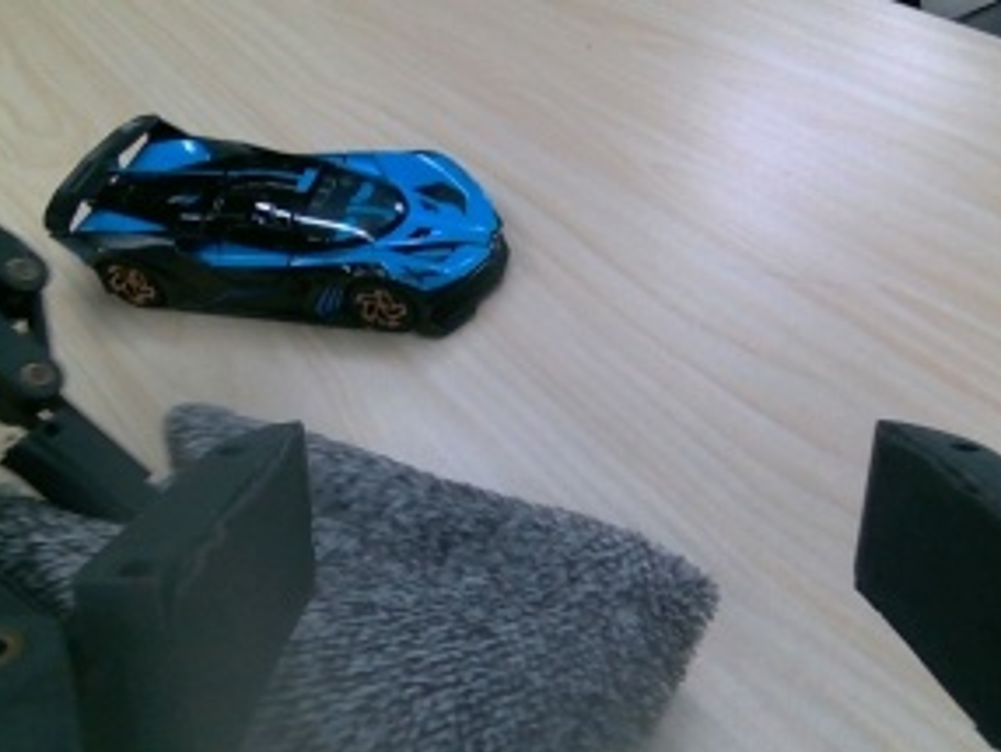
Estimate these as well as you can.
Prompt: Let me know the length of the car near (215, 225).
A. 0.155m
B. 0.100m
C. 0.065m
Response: A.

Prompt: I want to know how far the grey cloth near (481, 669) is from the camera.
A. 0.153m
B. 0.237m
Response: A.

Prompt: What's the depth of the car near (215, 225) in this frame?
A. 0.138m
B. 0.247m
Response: B.

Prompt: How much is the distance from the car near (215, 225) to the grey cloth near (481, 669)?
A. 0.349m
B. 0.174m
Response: B.

